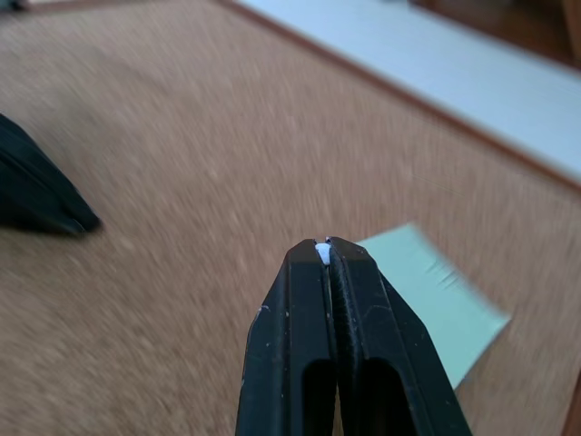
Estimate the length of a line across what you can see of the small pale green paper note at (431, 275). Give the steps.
Actual size: about 5.9 cm
Edges: (399, 227), (482, 352)
Size in the image = sqrt((482 - 399)^2 + (352 - 227)^2) = 150 px
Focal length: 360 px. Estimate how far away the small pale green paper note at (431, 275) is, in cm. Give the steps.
Depth = focal length * actual size / size in the image = 360 * 5.9 / 150 = 14.2 cm
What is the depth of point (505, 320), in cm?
13.5
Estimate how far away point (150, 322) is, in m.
0.11
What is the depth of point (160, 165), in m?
0.16
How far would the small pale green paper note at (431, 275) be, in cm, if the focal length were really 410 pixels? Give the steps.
Depth = focal length * actual size / size in the image = 410 * 5.9 / 150 = 16.1 cm
